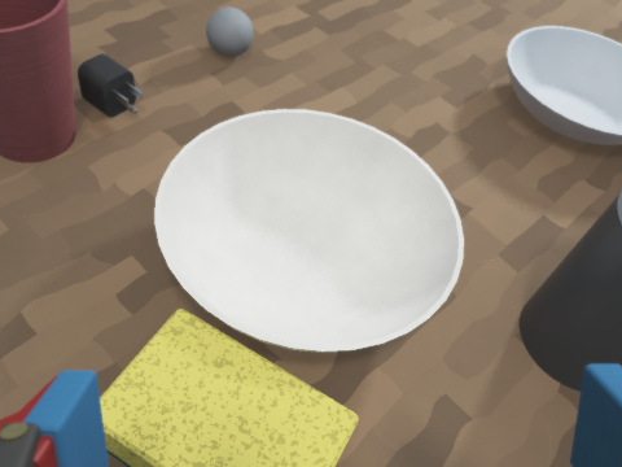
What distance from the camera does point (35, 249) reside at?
341 mm

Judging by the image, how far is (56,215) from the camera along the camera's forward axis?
1.178 feet

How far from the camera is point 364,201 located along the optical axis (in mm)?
391

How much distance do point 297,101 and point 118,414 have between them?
0.296 m

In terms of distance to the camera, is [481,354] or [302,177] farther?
[302,177]

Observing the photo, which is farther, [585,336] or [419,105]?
[419,105]

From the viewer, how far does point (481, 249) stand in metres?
0.397

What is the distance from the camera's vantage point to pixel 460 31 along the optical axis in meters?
0.575

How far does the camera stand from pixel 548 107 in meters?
0.447

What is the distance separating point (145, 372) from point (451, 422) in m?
0.167

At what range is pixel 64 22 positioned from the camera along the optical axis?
1.077ft

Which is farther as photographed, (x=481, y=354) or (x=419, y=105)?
(x=419, y=105)

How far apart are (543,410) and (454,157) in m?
0.206

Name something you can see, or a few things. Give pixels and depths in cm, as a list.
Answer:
- ball (230, 31): 46.0 cm
- cup (9, 69): 31.7 cm
- sponge (217, 406): 26.0 cm
- bowl (309, 230): 37.8 cm
- plug (108, 86): 39.9 cm

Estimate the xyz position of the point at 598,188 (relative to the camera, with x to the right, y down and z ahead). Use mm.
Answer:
(228, -36, 456)

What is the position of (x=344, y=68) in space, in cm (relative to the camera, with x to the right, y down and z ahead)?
(2.9, -14.7, 50.6)

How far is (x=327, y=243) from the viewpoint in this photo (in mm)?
374

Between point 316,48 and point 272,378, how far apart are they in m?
0.343
